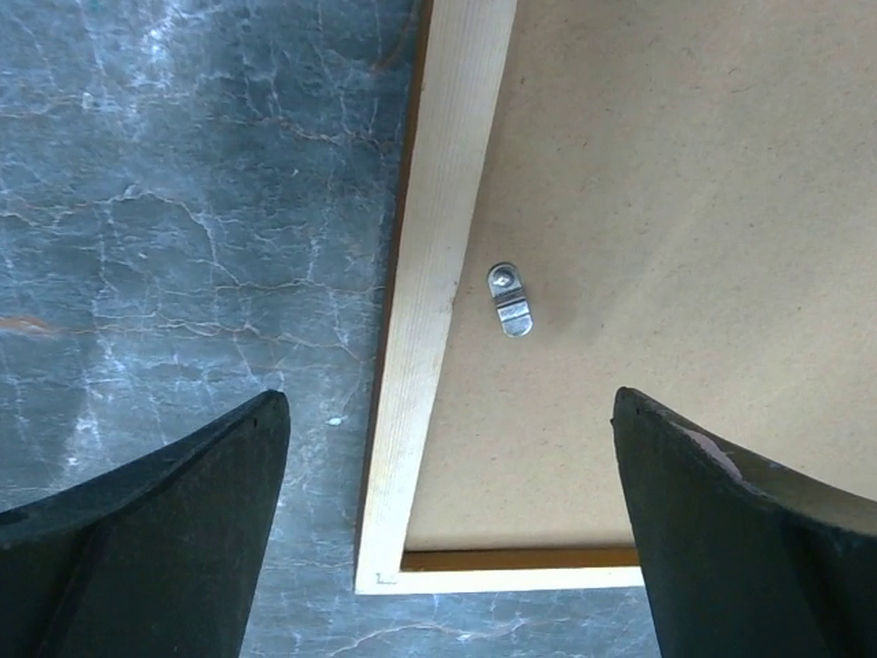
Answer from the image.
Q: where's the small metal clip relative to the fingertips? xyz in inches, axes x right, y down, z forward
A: [0.6, -1.2, 0.3]
